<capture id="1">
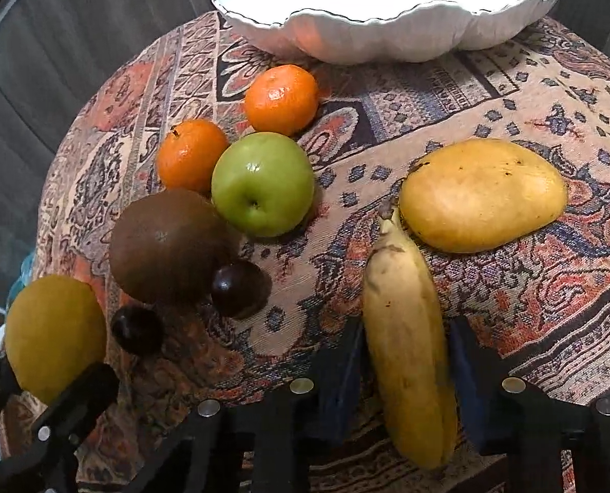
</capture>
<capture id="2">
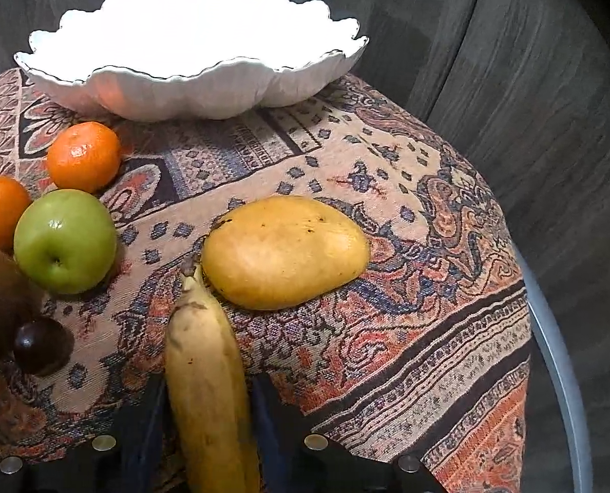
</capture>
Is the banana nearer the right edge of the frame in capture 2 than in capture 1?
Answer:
no
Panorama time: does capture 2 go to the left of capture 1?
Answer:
no
